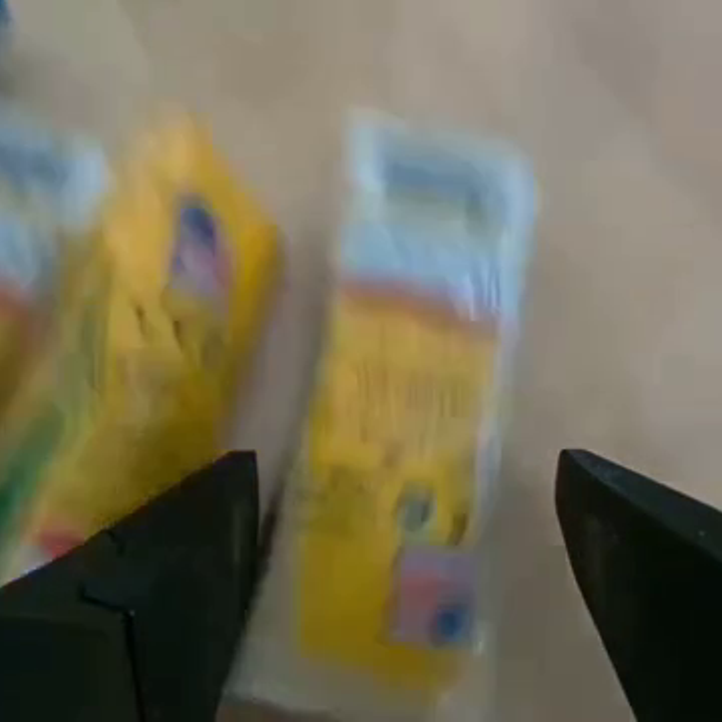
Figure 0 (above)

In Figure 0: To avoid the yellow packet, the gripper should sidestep right.
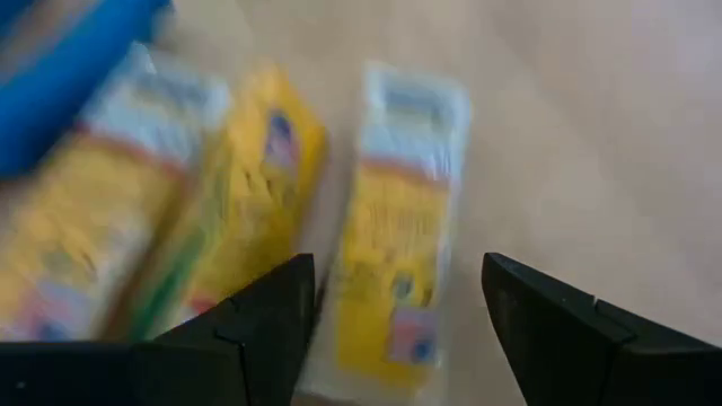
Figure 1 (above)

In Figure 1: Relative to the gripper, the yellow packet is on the left.
